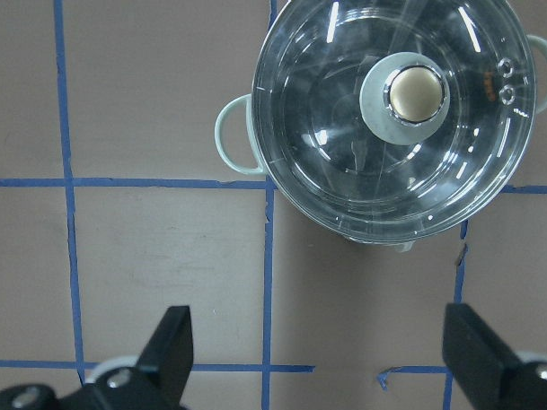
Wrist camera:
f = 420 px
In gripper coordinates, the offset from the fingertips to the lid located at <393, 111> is 6 cm right, 8 cm up and 16 cm forward.
